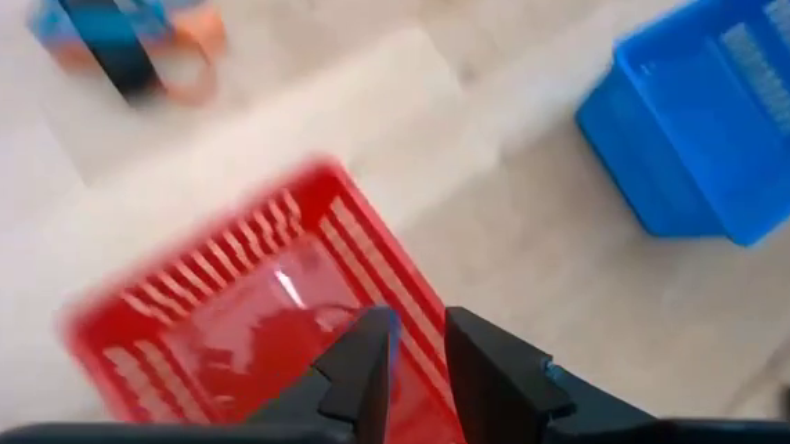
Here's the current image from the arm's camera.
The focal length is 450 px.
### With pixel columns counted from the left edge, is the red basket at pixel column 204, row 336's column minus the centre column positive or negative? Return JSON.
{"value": "negative"}

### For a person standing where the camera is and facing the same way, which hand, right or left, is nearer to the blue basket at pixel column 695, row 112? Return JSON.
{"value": "right"}

